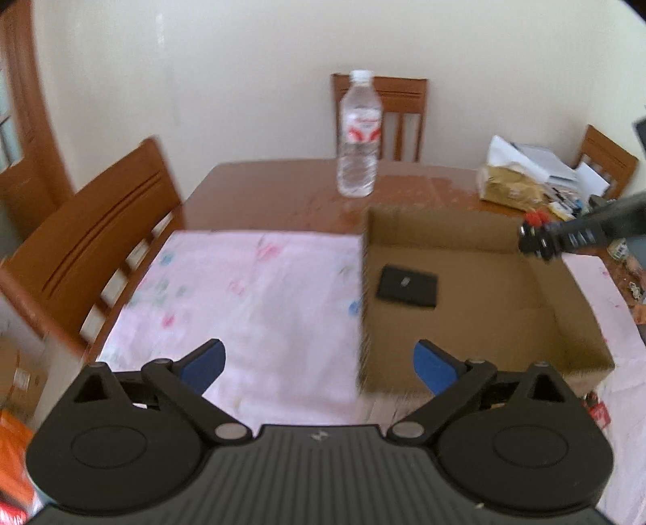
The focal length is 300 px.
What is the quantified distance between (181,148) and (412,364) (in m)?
1.412

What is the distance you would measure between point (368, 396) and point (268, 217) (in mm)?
353

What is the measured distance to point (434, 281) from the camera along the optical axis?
327 millimetres

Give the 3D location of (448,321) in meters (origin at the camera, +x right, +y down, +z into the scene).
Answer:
(0.137, 0.053, 0.296)

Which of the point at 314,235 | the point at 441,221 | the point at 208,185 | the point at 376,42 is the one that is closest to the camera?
the point at 441,221

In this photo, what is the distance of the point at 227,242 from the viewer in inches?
16.46

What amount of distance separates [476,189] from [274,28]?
0.988m

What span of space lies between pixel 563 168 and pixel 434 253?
3.710 feet

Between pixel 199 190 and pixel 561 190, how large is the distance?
832 millimetres

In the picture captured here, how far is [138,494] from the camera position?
3.5cm

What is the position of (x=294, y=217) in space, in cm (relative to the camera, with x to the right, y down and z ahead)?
(-3.9, -8.4, 46.9)

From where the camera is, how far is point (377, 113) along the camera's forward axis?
1.385ft

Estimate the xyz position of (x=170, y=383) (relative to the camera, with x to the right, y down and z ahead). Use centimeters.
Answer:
(-4.4, 3.3, 7.7)

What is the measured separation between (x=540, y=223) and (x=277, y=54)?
1164 millimetres

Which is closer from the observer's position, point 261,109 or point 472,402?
point 472,402

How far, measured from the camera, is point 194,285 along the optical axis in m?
0.359

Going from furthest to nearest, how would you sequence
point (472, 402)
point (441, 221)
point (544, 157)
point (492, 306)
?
1. point (544, 157)
2. point (441, 221)
3. point (492, 306)
4. point (472, 402)

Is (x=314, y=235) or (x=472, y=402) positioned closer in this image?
(x=472, y=402)

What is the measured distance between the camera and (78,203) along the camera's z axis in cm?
34.5

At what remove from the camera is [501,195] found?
0.482 m

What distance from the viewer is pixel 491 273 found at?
1.144 ft

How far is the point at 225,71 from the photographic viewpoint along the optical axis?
100.6cm

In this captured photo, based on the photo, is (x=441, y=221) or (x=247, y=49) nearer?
(x=441, y=221)
